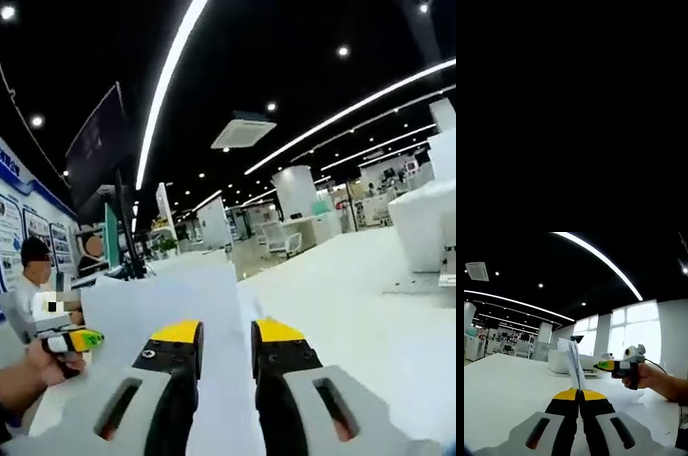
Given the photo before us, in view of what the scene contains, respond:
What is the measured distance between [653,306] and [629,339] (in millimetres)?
1265

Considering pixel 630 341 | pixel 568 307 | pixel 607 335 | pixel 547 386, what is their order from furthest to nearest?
pixel 568 307
pixel 607 335
pixel 630 341
pixel 547 386

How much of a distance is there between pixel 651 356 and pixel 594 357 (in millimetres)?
2143

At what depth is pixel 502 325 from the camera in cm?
523.4

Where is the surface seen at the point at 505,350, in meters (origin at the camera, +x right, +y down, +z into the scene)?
(-3.334, 0.298, 3.751)

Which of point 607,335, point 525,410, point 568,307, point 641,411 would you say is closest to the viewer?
point 525,410

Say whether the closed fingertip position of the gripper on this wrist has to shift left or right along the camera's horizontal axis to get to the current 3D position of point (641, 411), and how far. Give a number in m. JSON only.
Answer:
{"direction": "right", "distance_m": 0.182}

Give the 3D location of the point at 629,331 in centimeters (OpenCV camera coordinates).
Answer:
(160.5, -36.9, 260.4)

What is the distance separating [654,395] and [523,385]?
1.731 ft

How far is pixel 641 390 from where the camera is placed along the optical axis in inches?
14.92

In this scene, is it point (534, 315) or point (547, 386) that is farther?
point (534, 315)

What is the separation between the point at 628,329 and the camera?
2.64 m

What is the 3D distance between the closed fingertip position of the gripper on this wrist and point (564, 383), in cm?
32.6

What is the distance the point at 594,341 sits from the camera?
373.0 cm

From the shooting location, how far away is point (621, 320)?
292.7cm

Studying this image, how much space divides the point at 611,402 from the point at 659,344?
2.46 m

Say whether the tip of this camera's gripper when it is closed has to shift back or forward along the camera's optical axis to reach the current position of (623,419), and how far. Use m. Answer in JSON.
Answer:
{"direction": "back", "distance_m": 0.077}

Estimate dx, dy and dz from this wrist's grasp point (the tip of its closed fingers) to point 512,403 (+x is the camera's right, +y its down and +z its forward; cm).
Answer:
(-14.2, 8.2, 2.9)

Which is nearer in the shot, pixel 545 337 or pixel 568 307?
pixel 568 307

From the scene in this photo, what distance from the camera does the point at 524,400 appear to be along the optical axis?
189mm

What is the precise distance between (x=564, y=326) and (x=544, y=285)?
12.008 feet

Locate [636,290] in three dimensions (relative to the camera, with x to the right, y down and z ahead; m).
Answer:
(1.433, -1.296, 1.772)

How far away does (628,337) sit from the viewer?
2.60 m

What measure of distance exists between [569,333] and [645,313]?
4196 mm

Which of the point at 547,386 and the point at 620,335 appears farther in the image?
the point at 620,335

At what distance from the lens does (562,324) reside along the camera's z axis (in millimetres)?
6021

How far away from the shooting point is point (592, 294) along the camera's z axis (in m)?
3.02
